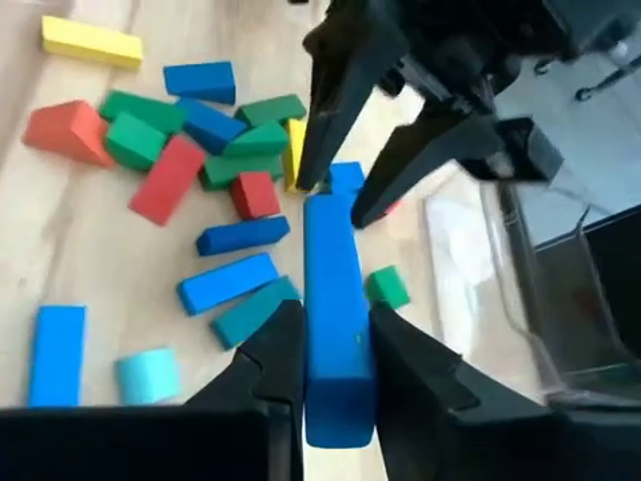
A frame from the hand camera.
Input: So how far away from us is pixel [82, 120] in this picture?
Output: I'd say 29.0cm.
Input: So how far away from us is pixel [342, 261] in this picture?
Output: I'd say 11.6cm.
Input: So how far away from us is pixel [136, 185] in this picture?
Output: I'd say 32.2cm.
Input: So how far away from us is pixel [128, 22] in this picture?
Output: I'd say 38.1cm.
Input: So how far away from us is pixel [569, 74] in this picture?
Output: I'd say 367.5cm.
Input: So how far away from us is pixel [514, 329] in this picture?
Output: I'd say 50.3cm.
